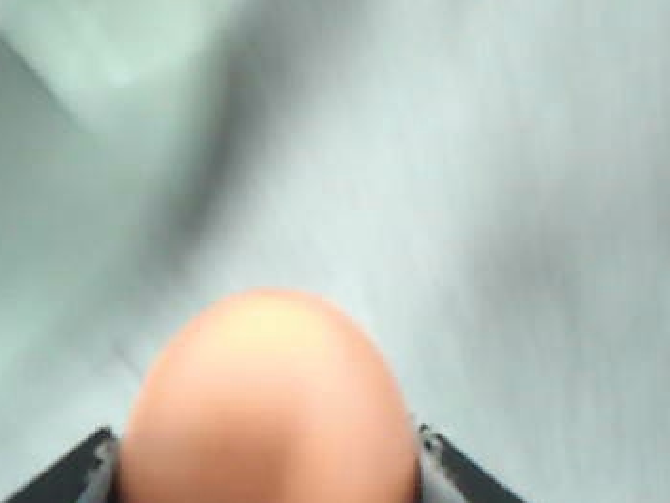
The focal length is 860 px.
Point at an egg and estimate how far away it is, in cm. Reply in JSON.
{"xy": [267, 465], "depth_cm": 10.6}
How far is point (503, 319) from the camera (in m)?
0.250
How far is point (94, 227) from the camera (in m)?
0.215
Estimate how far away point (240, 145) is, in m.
0.271
